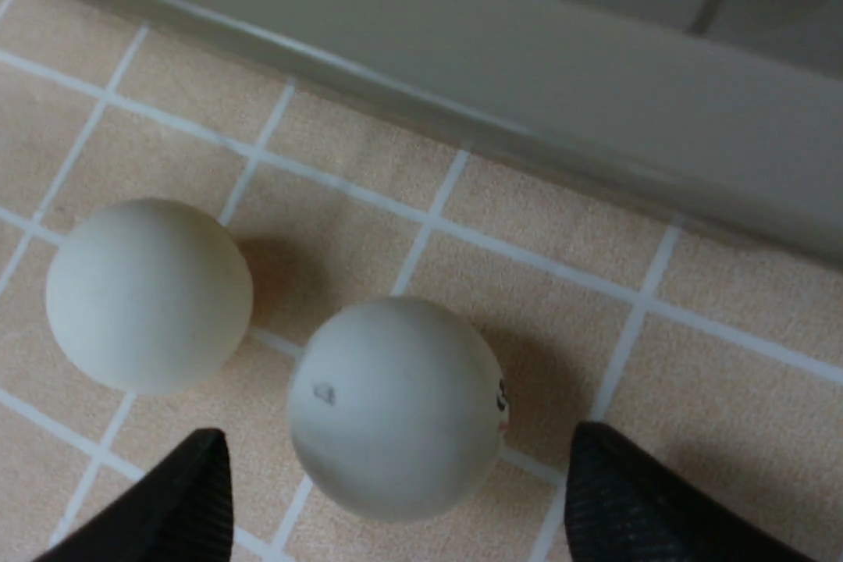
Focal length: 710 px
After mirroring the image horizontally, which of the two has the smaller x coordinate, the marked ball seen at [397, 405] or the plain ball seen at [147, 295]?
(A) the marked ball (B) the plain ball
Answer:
A
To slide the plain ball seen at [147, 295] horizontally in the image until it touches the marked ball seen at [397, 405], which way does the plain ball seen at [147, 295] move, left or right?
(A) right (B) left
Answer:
A
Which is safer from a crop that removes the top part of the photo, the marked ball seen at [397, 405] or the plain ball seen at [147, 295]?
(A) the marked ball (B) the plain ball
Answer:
A
